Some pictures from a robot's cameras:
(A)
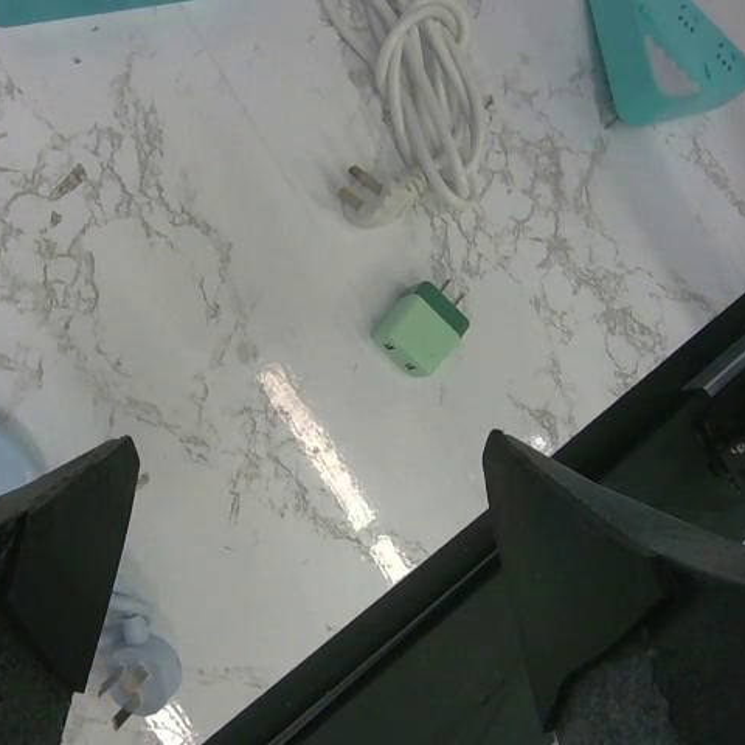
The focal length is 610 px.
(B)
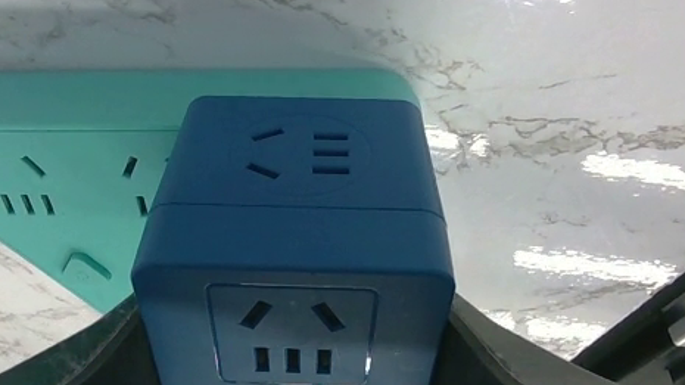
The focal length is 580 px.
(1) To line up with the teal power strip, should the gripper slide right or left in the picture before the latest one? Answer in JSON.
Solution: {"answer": "right"}
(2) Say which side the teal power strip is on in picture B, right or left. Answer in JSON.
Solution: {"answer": "left"}
